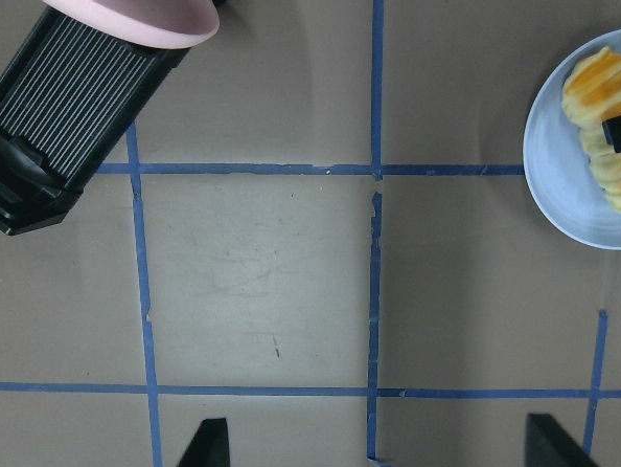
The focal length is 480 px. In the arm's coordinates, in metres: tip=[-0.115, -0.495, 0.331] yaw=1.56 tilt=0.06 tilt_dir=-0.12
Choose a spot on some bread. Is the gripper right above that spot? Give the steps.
Bread: at (600, 92)
Going straight down, the gripper lands at: (351, 252)
Error right in the picture ≈ 0.215 m
Error up in the picture ≈ 0.145 m
Picture right, in the arm's axes = (cos(yaw), sin(yaw)) = (cos(1.56), sin(1.56)) = (0.011, 1.000)
Picture up, in the arm's axes = (-sin(yaw), cos(yaw)) = (-1.000, 0.011)
Move = error right × picture right + error up × picture up = 0.215 × (0.011, 1.000) + 0.145 × (-1.000, 0.011) = (-0.143, 0.217) m
Goal = tip + move = (-0.115, -0.495) + (-0.143, 0.217) = (-0.258, -0.278) m
Distance to move = √((-0.143)² + 0.217²) = 0.260 m
Lined up (within 0.02 m)? 0.260 ≥ 0.02, so no
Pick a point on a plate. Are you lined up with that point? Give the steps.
Plate: at (568, 188)
Going straight down, the gripper lands at: (351, 252)
Error right in the picture ≈ 0.212 m
Error up in the picture ≈ 0.061 m
Picture right, in the arm's axes = (cos(yaw), sin(yaw)) = (cos(1.56), sin(1.56)) = (0.011, 1.000)
Picture up, in the arm's axes = (-sin(yaw), cos(yaw)) = (-1.000, 0.011)
Move = error right × picture right + error up × picture up = 0.212 × (0.011, 1.000) + 0.061 × (-1.000, 0.011) = (-0.059, 0.213) m
Goal = tip + move = (-0.115, -0.495) + (-0.059, 0.213) = (-0.174, -0.282) m
Distance to move = √((-0.059)² + 0.213²) = 0.221 m
Lined up (within 0.02 m)? 0.221 ≥ 0.02, so no
